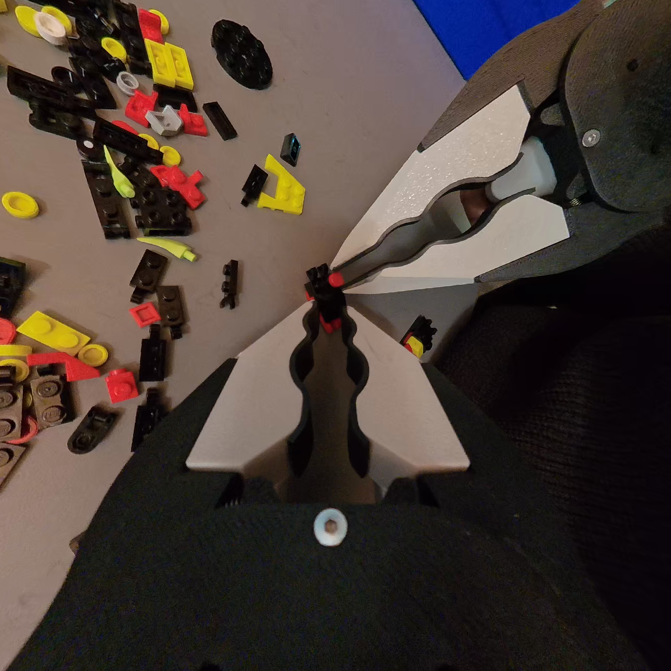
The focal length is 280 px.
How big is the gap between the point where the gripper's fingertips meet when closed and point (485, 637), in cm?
12.8

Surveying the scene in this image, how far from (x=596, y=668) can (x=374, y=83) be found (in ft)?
0.99

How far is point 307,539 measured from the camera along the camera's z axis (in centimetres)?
4.9

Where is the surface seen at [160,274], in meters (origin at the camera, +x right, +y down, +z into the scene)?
(-0.072, -0.025, 0.115)

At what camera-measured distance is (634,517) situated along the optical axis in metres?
0.13

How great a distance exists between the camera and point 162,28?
12.6 centimetres

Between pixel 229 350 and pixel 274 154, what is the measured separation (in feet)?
0.37

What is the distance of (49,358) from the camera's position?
87mm

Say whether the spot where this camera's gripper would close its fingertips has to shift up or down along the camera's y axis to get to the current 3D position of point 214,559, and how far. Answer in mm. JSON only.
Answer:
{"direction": "down", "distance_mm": 51}

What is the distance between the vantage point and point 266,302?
143 mm

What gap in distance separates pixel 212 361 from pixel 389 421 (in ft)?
0.28

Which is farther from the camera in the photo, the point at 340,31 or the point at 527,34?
the point at 340,31

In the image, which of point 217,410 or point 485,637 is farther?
point 217,410

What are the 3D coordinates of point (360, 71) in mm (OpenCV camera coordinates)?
(18, -198, 211)

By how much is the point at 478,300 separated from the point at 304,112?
23.3cm

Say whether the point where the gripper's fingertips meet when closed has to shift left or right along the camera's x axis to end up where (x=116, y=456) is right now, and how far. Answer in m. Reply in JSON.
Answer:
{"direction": "left", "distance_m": 0.078}

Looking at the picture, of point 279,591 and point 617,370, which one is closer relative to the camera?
point 279,591

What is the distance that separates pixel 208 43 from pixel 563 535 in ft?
0.76

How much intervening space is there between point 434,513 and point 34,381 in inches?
4.73

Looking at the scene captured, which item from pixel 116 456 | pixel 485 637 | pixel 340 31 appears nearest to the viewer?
pixel 485 637

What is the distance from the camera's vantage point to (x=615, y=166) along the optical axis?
108 mm

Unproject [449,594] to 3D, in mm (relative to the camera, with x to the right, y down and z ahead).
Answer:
(17, 39, 43)

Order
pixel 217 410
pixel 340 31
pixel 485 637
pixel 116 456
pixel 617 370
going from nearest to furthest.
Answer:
pixel 485 637, pixel 217 410, pixel 116 456, pixel 617 370, pixel 340 31

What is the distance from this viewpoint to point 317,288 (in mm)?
153

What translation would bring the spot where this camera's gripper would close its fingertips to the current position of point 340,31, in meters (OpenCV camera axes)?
(0.004, -0.205, 0.050)

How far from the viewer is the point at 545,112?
11.0 centimetres

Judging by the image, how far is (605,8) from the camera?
9.7 cm
